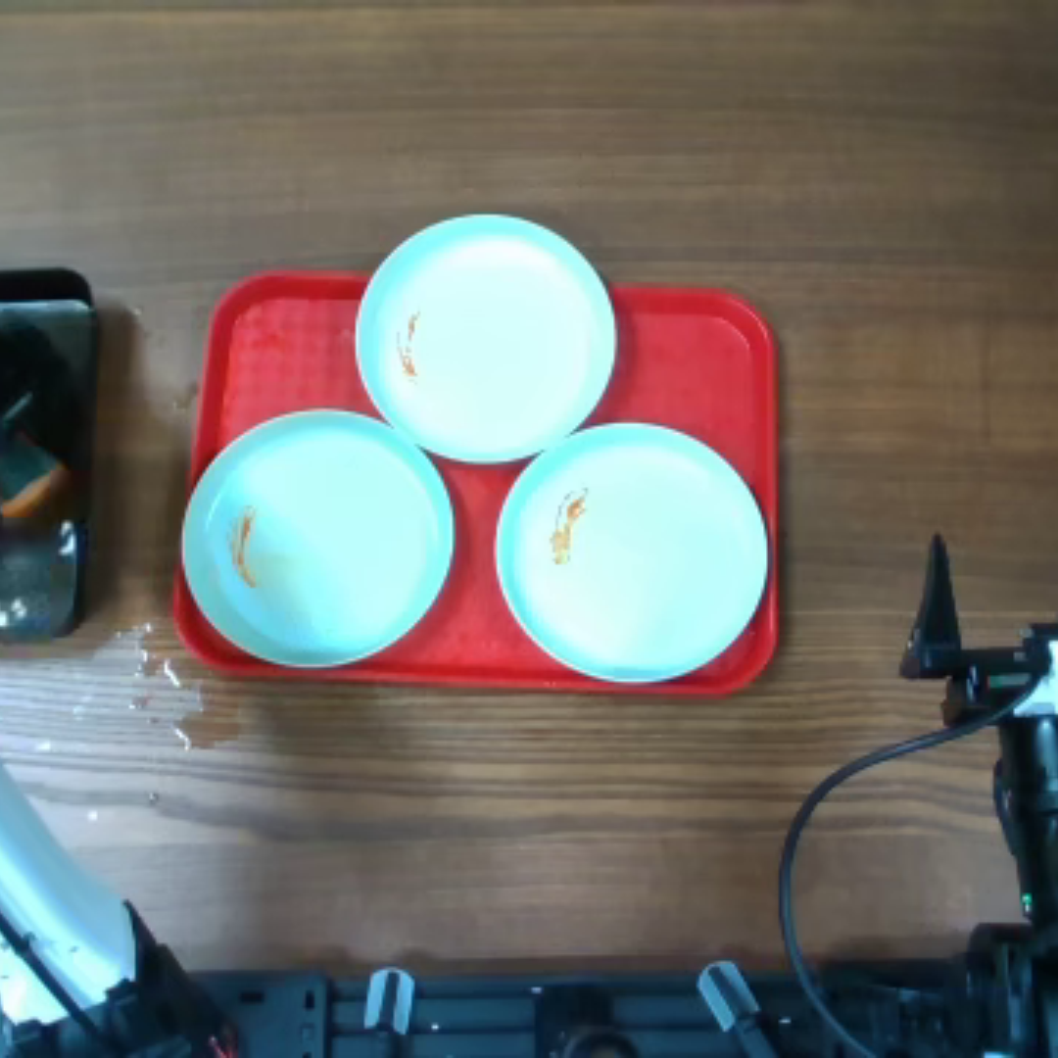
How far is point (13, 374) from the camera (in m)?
0.856
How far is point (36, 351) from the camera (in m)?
0.881
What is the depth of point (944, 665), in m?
0.706
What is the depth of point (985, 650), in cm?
69.1
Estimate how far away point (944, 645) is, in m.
0.694
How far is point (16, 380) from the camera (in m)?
0.855
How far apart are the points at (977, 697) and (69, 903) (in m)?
0.463
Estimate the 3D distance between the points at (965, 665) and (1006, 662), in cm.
2.0
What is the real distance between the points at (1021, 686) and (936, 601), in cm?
6.2
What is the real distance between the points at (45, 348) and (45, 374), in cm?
1.8
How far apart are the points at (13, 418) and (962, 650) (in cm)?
59.2
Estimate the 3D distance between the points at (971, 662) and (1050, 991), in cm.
16.1
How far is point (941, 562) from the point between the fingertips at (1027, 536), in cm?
5.7
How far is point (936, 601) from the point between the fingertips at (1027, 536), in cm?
7.7
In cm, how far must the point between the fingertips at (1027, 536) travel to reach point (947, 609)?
7.8
